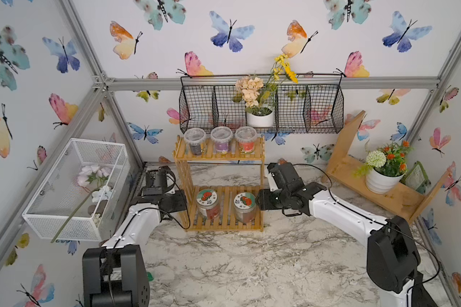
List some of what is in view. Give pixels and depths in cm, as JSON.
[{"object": "clear tub red seeds", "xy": [244, 135], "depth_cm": 84.7}, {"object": "green seed packet", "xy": [417, 179], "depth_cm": 111.9}, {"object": "white pot beige flowers", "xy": [259, 97], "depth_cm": 87.9}, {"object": "tilted wooden corner shelf", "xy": [405, 202], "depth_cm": 100.5}, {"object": "pink artificial flower stem", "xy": [91, 177], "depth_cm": 75.5}, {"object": "white pot orange flowers", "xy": [384, 170], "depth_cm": 98.4}]
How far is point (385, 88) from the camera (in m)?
1.002
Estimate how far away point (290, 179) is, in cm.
73.0
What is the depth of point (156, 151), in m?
1.225
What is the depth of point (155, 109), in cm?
105.1
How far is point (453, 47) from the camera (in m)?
0.875
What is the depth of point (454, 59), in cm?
87.8
